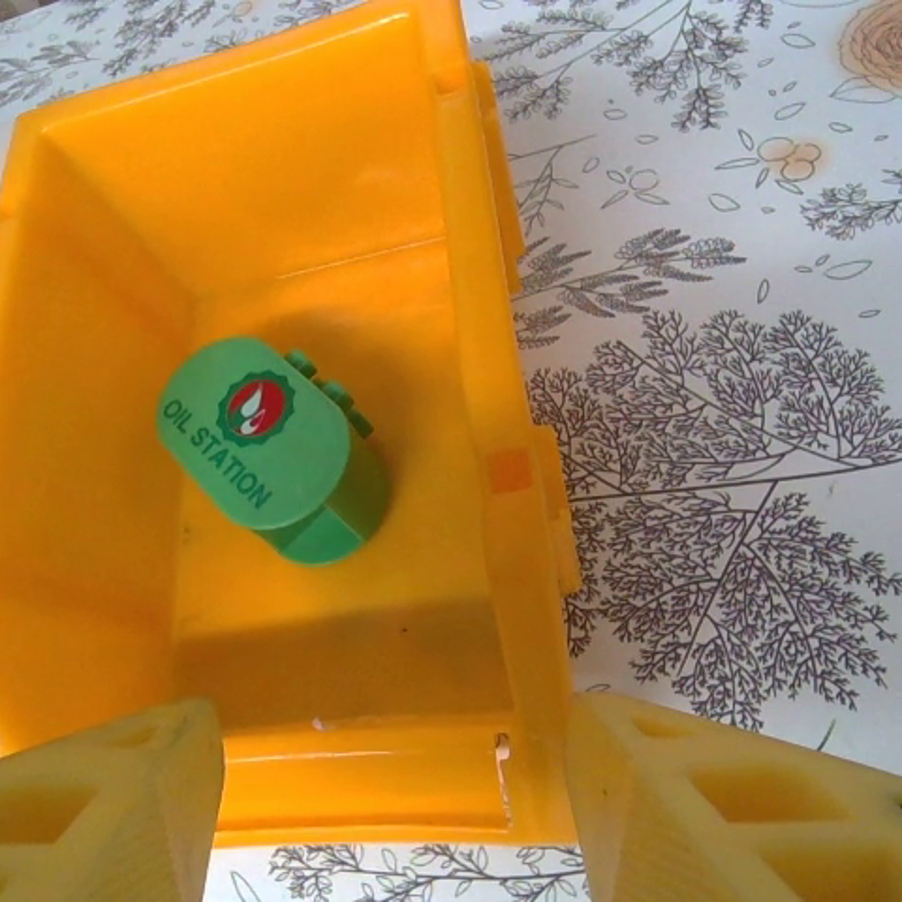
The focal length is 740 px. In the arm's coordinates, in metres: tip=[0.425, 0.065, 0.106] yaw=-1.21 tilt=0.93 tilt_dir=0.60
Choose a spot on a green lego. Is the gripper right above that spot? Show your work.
Green lego: pixel (277, 451)
Going straight down, the gripper lands at: (471, 752)
Offset right in the image ~ -0.044 m
Offset up in the image ~ 0.070 m
Image right, in the arm's axes = (cos(yaw), sin(yaw)) = (cos(-1.21), sin(-1.21)) = (0.353, -0.936)
Image up, in the arm's axes = (-sin(yaw), cos(yaw)) = (0.936, 0.353)
Move = offset right * image right + offset up * image up = -0.044 * (0.353, -0.936) + 0.070 * (0.936, 0.353) = (0.050, 0.066) m
Target = tip + move = (0.425, 0.065) + (0.050, 0.066) = (0.475, 0.131) m
Distance to move = sqrt(0.050**2 + 0.066**2) = 0.083 m
Lined up (within 0.02 m)? 0.083 >= 0.02, so no
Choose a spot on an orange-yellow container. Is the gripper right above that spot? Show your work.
Orange-yellow container: pixel (79, 470)
Going straight down, the gripper lands at: (471, 752)
Offset right in the image ~ -0.093 m
Offset up in the image ~ 0.068 m
Image right, in the arm's axes = (cos(yaw), sin(yaw)) = (cos(-1.21), sin(-1.21)) = (0.353, -0.936)
Image up, in the arm's axes = (-sin(yaw), cos(yaw)) = (0.936, 0.353)
Move = offset right * image right + offset up * image up = -0.093 * (0.353, -0.936) + 0.068 * (0.936, 0.353) = (0.031, 0.111) m
Target = tip + move = (0.425, 0.065) + (0.031, 0.111) = (0.456, 0.176) m
Distance to move = sqrt(0.031**2 + 0.111**2) = 0.115 m
Lined up (within 0.02 m)? 0.115 >= 0.02, so no
